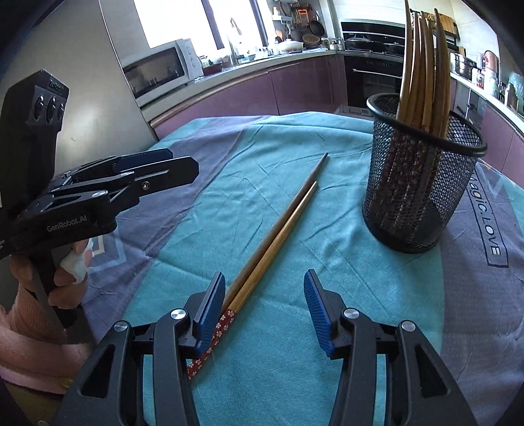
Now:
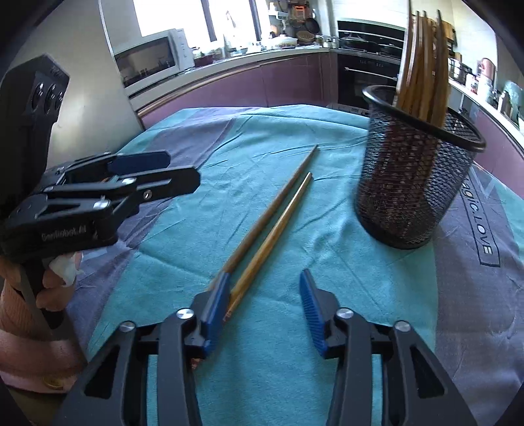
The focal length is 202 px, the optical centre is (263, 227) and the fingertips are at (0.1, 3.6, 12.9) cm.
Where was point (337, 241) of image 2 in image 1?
[347, 248]
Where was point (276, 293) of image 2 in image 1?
[288, 298]
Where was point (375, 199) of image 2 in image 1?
[382, 206]
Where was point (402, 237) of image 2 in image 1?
[409, 242]
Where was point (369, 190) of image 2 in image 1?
[376, 197]
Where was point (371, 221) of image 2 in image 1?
[379, 227]
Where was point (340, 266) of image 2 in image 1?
[349, 272]
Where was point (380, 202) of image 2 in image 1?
[388, 209]
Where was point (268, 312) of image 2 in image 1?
[280, 316]
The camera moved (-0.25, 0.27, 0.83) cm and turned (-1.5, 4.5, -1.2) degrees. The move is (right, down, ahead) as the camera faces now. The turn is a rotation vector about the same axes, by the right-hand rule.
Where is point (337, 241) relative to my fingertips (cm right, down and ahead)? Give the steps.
Match in image 1: (347, 248)
Lens distortion: small
Corrected for the turn = (347, 248) rotated by (1.5, -4.5, 1.2) degrees = (328, 244)
Parallax in x = 328 - 337 = -9 px, too small to triangulate
Estimated depth ≈ 13.7 cm
Right of the camera ≈ 5.3 cm
Down from the camera ≈ 1.0 cm
From the fingertips = (right, down, depth) - fingertips = (5.3, 1.0, 13.7) - (0.1, 3.6, 12.9) = (5.2, -2.6, 0.8) cm
Would closing now pinch that exact spot? no
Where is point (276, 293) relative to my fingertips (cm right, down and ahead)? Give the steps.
Match in image 1: (288, 298)
Lens distortion: small
Corrected for the turn = (288, 298) rotated by (1.5, -4.5, 1.2) degrees = (270, 292)
Parallax in x = 270 - 276 = -6 px, too small to triangulate
Estimated depth ≈ 12.0 cm
Right of the camera ≈ 0.8 cm
Down from the camera ≈ 4.1 cm
From the fingertips = (right, down, depth) - fingertips = (0.8, 4.1, 12.0) - (0.1, 3.6, 12.9) = (0.7, 0.5, -0.9) cm
Would closing now pinch that exact spot? yes
